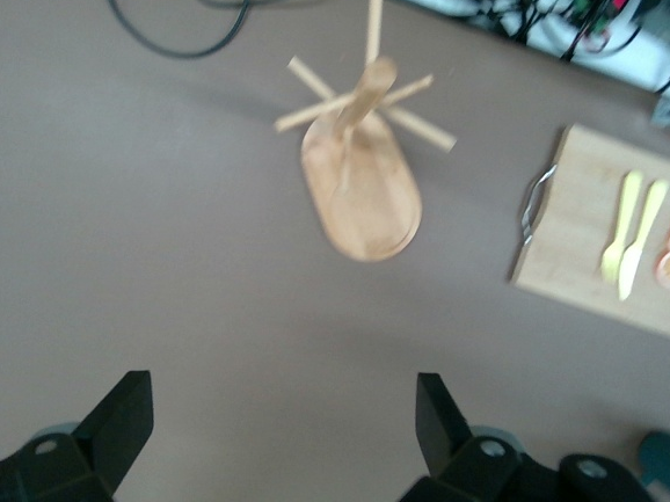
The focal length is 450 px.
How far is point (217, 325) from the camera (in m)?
0.63
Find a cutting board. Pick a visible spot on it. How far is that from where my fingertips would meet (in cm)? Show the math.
Where the fingertips would meet: at (283, 398), depth ~ 16.4 cm
Cutting board: at (556, 267), depth ~ 64.3 cm
Ahead = object depth - fingertip depth = 64.3 - 16.4 = 47.9 cm
Right of the fingertips ~ 36.3 cm
Down from the fingertips ~ -0.7 cm
Straight-line distance = sqrt(ahead**2 + right**2 + down**2) = sqrt(47.9**2 + 36.3**2 + (-0.7)**2) = 60.1 cm
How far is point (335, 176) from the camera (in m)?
0.62
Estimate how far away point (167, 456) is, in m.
0.64
